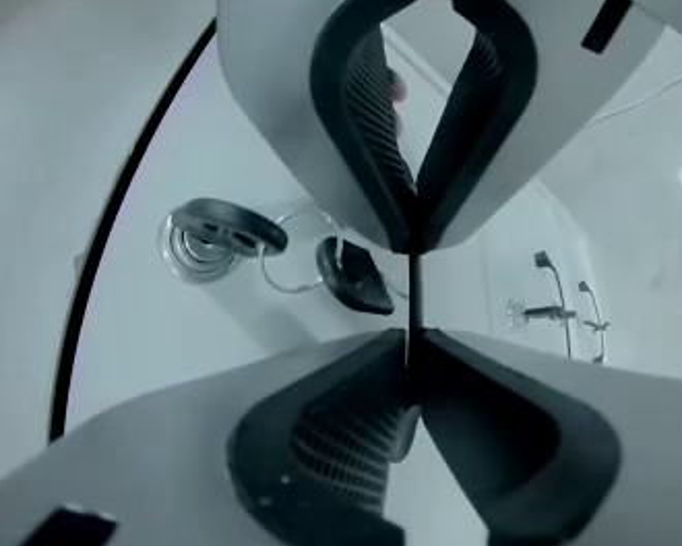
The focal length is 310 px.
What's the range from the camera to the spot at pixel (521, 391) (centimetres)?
approx. 5.4 centimetres

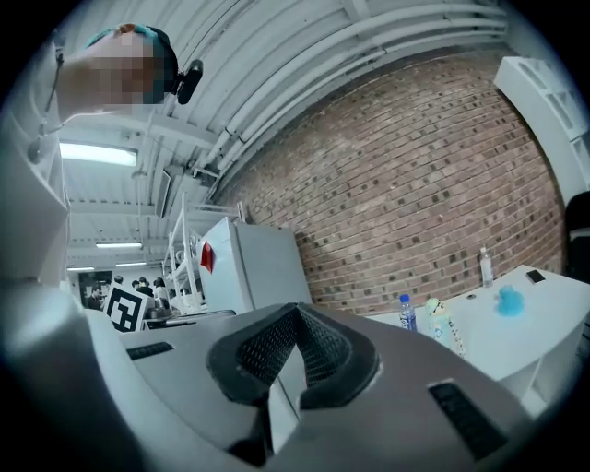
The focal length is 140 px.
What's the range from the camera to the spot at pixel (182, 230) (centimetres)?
approx. 123.3 centimetres

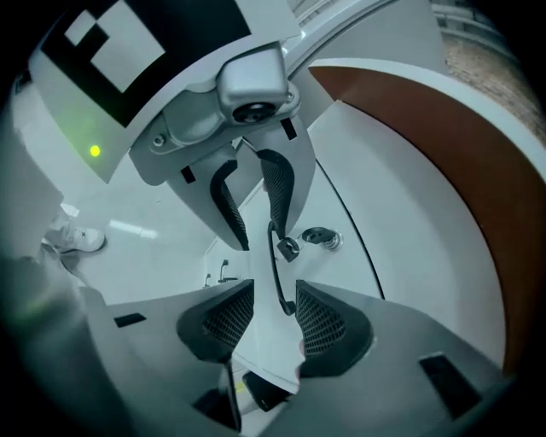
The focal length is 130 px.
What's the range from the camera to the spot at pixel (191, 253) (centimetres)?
approx. 55.7 centimetres

